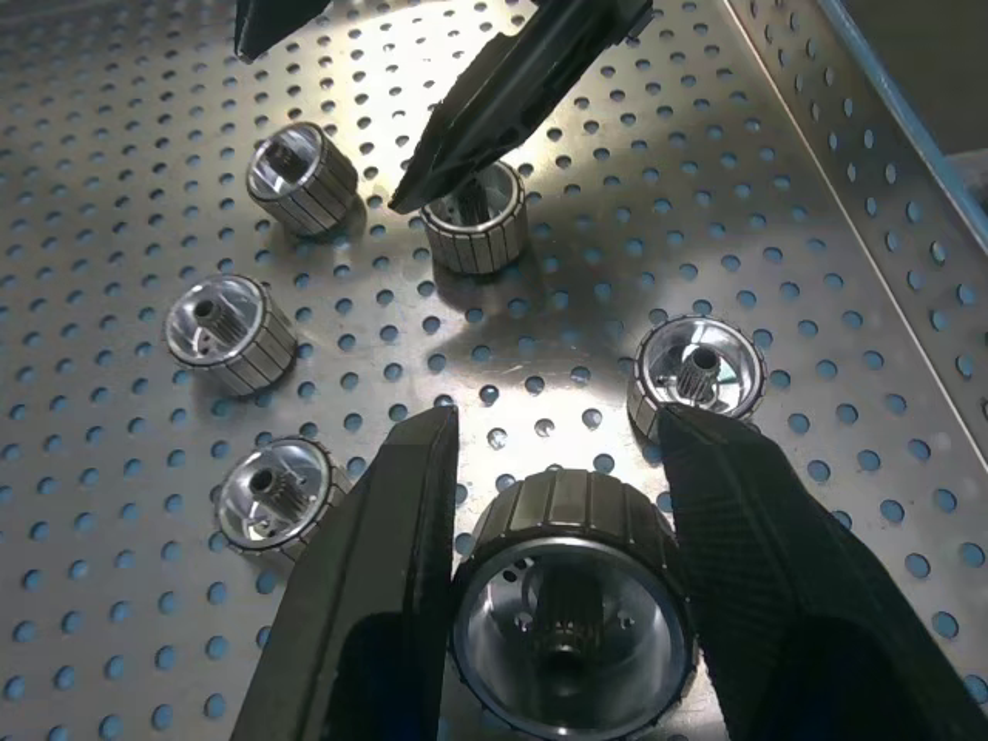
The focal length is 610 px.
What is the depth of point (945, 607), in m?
0.15
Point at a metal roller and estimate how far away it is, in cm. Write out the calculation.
Pixel: (227, 332)
Endpoints: (193, 287), (266, 385)
Size in the image = sqrt((266 - 193)^2 + (385 - 287)^2) = 122 px
Real size ≈ 3.9 cm
Depth = focal length * real size / size in the image = 610 * 3.9 / 122 = 19.5 cm
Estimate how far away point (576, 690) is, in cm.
8.7
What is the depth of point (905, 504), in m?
0.17
